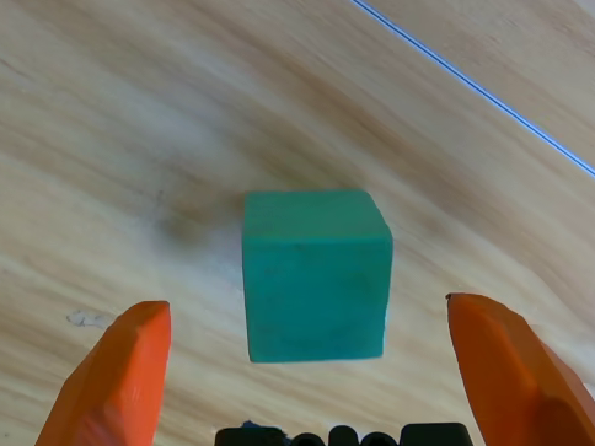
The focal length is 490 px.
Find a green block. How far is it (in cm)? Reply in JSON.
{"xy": [319, 248], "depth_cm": 12.7}
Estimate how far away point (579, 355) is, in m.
0.199
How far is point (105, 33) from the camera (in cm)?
13.6
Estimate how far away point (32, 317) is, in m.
0.182
